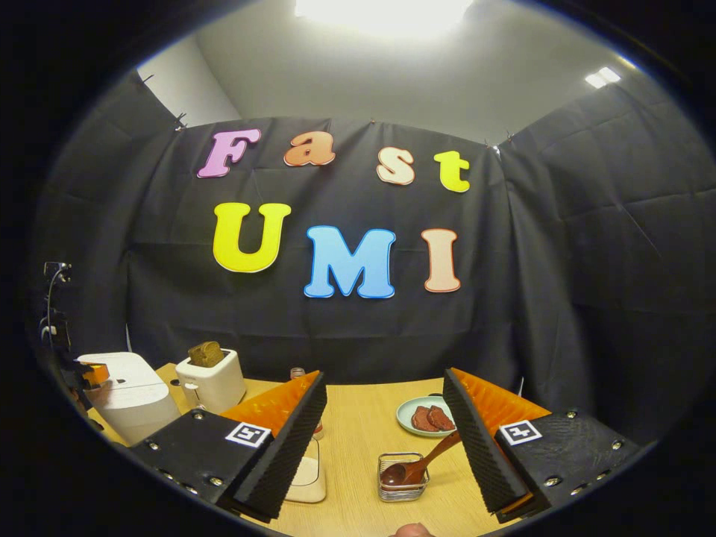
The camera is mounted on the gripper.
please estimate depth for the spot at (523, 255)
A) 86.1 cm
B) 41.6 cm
A

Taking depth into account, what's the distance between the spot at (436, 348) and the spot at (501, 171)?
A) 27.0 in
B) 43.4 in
B

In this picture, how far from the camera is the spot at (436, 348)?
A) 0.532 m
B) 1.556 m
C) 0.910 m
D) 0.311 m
C

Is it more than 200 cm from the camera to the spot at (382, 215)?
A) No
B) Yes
A

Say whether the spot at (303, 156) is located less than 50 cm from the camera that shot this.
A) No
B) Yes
A

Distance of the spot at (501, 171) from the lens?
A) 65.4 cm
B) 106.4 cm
B

